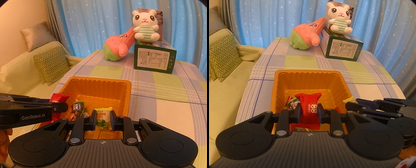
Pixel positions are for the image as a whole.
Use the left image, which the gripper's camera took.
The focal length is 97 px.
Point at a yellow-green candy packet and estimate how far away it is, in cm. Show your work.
Position in the image: (103, 118)
Endpoints: (103, 107), (105, 129)
Size in pixels = √((105 - 103)² + (129 - 107)²) = 22 px
Actual size ≈ 3.4 cm
Depth = focal length × actual size / size in pixels = 97 × 3.4 / 22 = 15.0 cm
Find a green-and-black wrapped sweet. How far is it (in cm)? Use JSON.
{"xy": [77, 107], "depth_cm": 28.5}
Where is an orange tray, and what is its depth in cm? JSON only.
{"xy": [113, 84], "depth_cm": 30.0}
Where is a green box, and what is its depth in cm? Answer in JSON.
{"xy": [154, 59], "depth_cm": 38.4}
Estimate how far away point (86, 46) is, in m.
1.118
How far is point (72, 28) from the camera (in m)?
1.016
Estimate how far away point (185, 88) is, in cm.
30.8
